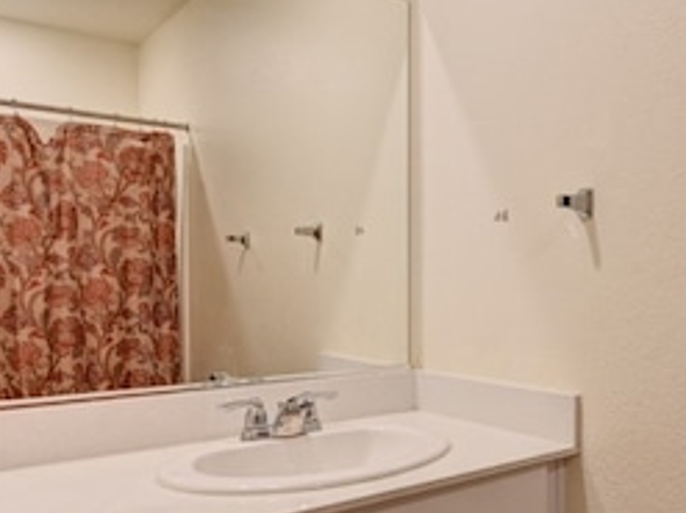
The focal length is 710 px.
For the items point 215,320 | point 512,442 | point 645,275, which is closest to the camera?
point 645,275

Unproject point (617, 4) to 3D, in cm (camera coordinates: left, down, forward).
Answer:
(-51, -47, 125)

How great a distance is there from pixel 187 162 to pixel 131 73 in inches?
7.6

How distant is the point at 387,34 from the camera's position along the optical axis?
6.12 ft

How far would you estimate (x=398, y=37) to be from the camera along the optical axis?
1868mm

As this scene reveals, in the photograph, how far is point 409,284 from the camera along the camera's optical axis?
1851 mm

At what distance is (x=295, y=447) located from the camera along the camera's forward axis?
5.06 feet

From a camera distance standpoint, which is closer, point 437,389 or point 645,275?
point 645,275

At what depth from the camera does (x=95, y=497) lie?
1228 millimetres

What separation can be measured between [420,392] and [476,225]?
0.46 meters

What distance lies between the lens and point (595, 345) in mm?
1284

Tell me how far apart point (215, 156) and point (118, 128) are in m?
0.18

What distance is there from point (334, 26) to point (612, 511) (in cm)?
128

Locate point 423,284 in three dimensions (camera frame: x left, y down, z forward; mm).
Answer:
(-218, 72, 1835)

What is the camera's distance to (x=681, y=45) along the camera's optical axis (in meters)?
1.12

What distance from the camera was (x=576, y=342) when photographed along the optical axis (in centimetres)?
133

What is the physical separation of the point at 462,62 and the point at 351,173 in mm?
389

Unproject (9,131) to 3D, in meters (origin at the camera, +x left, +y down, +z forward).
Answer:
(0.56, -0.22, 1.56)

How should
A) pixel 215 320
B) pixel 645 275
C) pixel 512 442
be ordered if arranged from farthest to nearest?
pixel 215 320 → pixel 512 442 → pixel 645 275

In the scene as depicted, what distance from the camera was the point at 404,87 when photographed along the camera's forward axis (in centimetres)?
187

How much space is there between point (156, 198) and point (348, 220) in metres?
0.42

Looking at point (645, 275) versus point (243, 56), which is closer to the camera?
point (645, 275)
